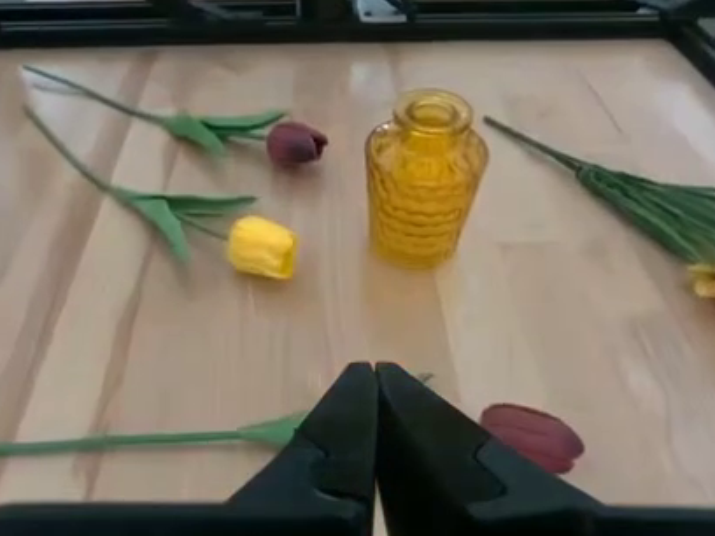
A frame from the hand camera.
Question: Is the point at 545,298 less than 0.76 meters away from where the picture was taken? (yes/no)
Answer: Yes

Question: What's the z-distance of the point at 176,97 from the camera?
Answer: 0.515 meters

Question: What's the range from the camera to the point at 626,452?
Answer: 0.289 meters

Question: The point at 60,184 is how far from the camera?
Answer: 0.422 meters

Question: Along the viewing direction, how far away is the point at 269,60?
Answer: 0.567 meters

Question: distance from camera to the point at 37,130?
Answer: 0.473 meters

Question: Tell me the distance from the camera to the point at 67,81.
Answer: 0.525 meters

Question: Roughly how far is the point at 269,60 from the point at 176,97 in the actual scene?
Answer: 0.107 meters

